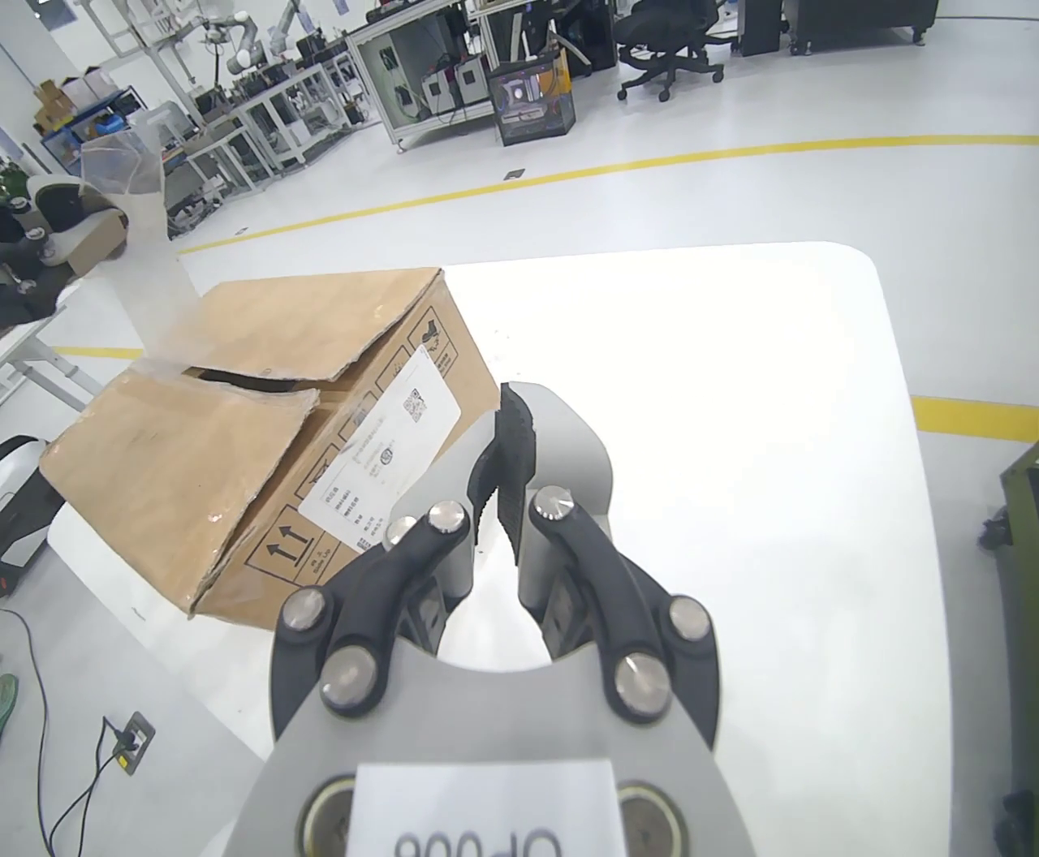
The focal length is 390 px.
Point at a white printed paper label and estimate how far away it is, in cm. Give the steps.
Position in the image: (380, 443)
Edge pixels: (330, 534), (441, 378)
Span in pixels = √((441 - 330)² + (534 - 378)²) = 191 px
True span ≈ 12.5 cm
Distance from the camera = focal length · true span / span in pixels = 390 · 12.5 / 191 = 25.5 cm
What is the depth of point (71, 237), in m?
0.209
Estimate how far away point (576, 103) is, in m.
2.626
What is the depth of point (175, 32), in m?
3.838
